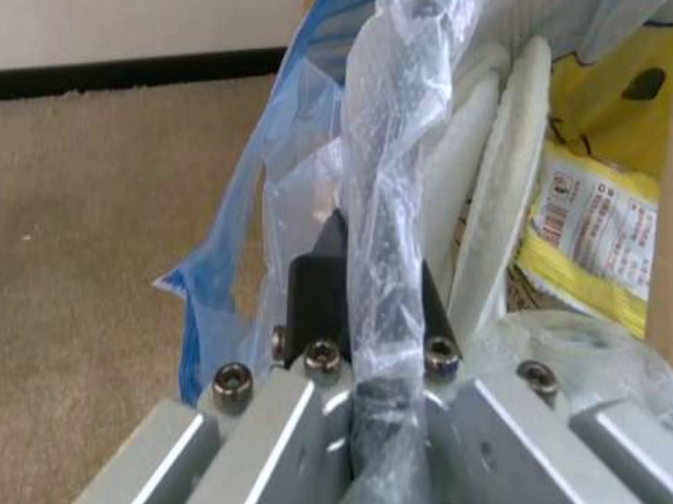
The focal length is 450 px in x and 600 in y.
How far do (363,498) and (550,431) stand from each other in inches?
1.46

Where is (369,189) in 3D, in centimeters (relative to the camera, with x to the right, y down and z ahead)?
(0.8, -1.1, 10.9)

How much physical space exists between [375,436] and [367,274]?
0.027 m

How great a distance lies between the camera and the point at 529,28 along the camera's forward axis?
0.169 metres

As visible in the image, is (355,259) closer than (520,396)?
No

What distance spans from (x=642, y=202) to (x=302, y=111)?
0.141 meters

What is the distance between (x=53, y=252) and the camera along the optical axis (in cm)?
67.5

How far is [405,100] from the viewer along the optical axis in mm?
109

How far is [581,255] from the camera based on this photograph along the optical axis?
20.1 centimetres

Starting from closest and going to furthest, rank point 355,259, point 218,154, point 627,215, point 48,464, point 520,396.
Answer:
point 520,396
point 355,259
point 627,215
point 48,464
point 218,154

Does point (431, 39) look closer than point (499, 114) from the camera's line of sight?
Yes

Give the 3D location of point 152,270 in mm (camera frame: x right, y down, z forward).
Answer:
(-284, 21, 674)

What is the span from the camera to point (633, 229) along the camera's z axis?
189mm

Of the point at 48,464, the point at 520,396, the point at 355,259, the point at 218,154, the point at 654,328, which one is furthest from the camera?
the point at 218,154

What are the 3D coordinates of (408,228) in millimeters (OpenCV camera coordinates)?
(17, -4, 106)

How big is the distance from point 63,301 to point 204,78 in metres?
0.541

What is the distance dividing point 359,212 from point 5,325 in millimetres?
671

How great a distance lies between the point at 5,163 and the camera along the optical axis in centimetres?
78.4

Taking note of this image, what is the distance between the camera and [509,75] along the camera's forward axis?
0.172 meters

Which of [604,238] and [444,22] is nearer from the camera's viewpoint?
[444,22]

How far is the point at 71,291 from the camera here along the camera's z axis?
2.078ft

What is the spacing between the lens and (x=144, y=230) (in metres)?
0.724

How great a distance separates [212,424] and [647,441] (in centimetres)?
7.7
